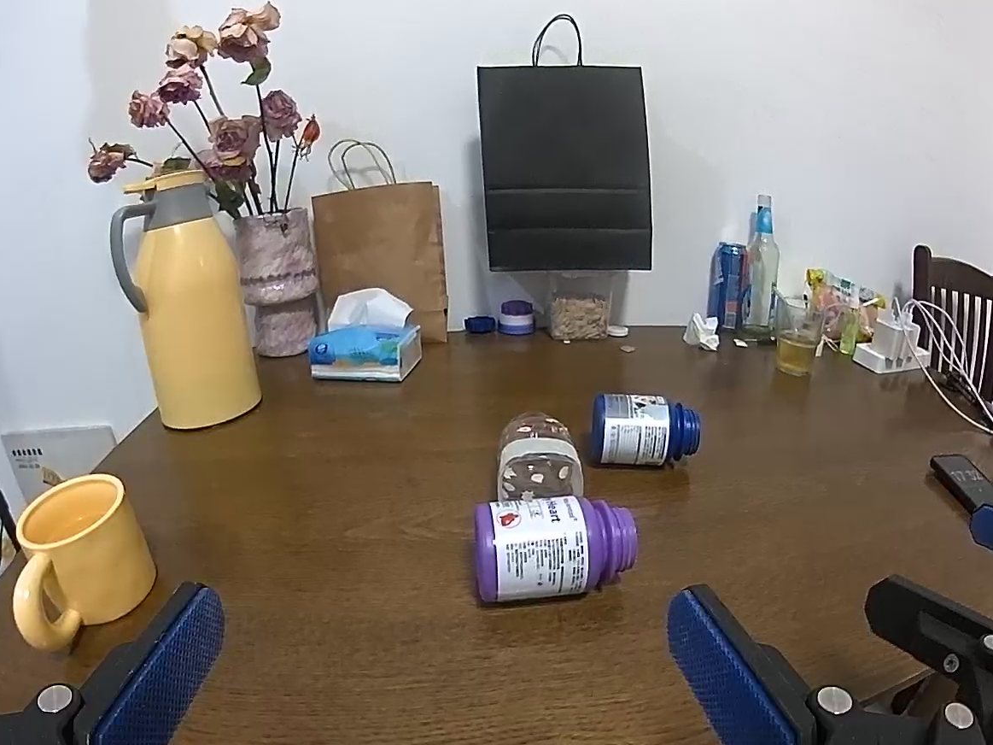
If you walked around to the far side and faced the camera, would the yellow thermos be on your right or left relative to the purple bottle at x=553, y=548?
Right.

Would the yellow mug have to move rightward in the image to sit directly above or below the purple bottle at x=553, y=548?
Yes.

To carry the yellow mug over to the blue bottle at x=644, y=428, should the arm head toward the left side of the frame?
No.

Is the yellow thermos neither left of the centre nor in the exact middle of the photo?
No.

Which would be easier to squeeze onto a nearly full shelf, the yellow thermos or the blue bottle at x=644, y=428?
The blue bottle.

To get the blue bottle at x=644, y=428 sharp after focusing on the purple bottle at x=553, y=548, would the focus have to move farther out?
Yes.

